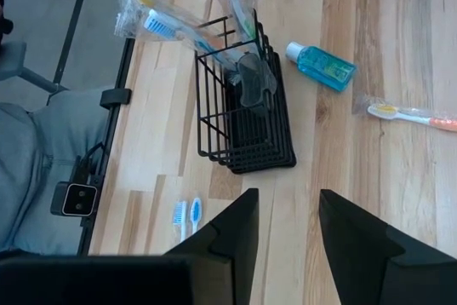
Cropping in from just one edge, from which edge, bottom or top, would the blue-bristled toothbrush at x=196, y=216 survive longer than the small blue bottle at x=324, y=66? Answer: top
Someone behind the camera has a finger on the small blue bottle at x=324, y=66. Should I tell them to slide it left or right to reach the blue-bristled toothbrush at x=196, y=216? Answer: left
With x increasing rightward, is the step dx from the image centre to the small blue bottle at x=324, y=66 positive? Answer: yes
